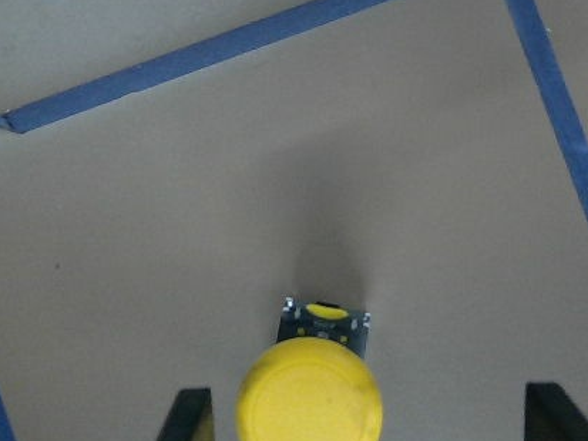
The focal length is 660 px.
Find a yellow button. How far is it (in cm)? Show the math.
Pixel: (309, 397)
Endpoints: (237, 413), (382, 413)
Size in the image = 382 - 237 = 145 px
True size ≈ 3.7 cm
Depth = focal length × true size / size in the image = 660 × 3.7 / 145 = 16.8 cm
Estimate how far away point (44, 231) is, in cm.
25.5
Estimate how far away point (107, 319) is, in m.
0.253
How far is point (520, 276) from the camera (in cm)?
24.3
